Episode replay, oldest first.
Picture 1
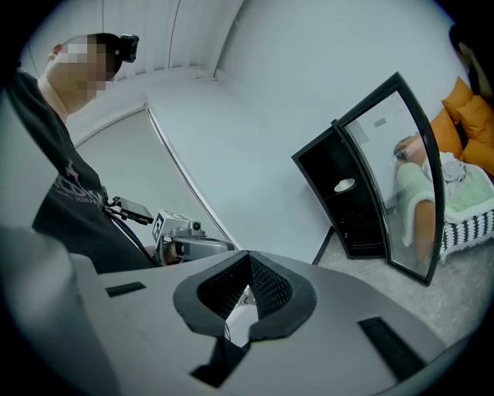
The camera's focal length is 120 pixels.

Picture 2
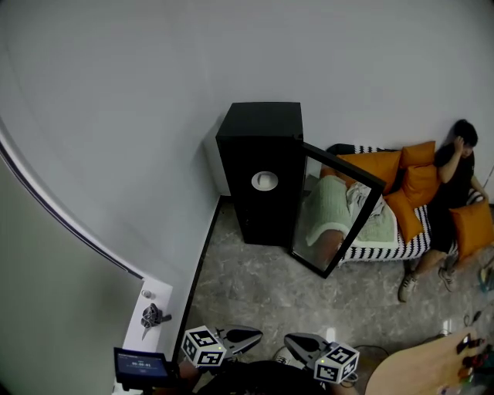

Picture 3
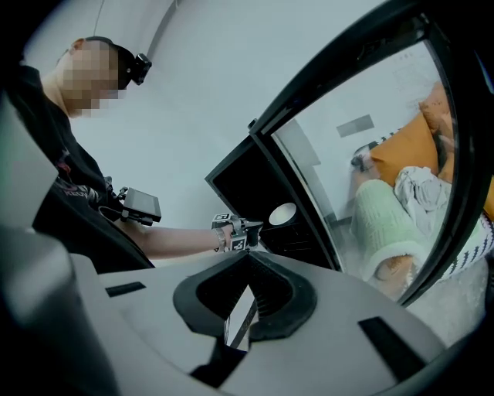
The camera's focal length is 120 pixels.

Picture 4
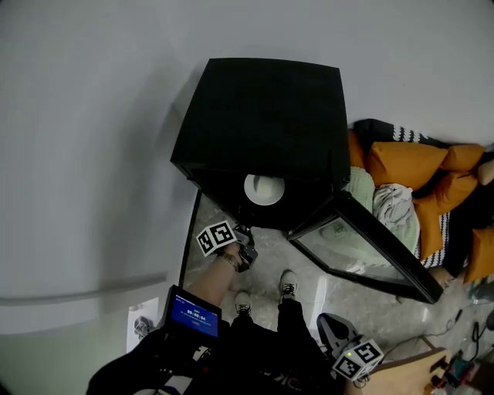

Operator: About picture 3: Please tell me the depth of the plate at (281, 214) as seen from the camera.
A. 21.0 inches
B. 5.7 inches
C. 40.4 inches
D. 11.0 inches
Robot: A. 21.0 inches
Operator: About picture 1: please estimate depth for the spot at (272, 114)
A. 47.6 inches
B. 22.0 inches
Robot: A. 47.6 inches
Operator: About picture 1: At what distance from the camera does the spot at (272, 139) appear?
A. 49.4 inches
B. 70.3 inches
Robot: A. 49.4 inches
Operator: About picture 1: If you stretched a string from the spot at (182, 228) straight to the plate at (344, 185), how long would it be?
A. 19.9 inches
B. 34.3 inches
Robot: B. 34.3 inches
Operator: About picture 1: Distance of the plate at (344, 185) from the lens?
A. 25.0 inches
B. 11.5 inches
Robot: A. 25.0 inches
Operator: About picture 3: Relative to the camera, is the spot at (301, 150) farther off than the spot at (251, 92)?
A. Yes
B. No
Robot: B. No
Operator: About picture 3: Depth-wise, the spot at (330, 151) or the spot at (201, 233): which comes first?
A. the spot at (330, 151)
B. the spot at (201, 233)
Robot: A. the spot at (330, 151)
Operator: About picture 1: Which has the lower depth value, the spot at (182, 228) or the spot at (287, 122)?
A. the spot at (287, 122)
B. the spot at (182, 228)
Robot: B. the spot at (182, 228)
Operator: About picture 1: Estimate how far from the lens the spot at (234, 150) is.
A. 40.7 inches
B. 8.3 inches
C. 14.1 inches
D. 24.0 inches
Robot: A. 40.7 inches
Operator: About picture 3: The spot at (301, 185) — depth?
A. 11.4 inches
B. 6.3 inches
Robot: A. 11.4 inches
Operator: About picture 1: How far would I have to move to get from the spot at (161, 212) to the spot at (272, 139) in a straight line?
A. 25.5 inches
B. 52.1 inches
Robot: B. 52.1 inches
